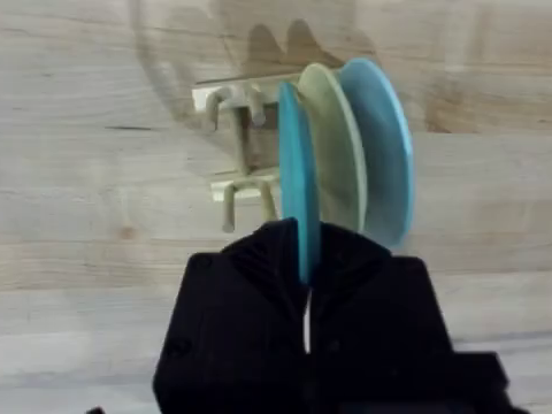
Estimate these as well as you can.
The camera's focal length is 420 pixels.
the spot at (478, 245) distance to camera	36.9 cm.
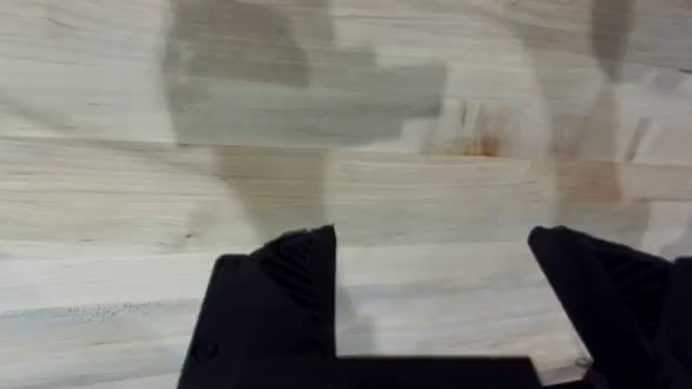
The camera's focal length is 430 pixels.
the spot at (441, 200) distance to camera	38.3 cm.
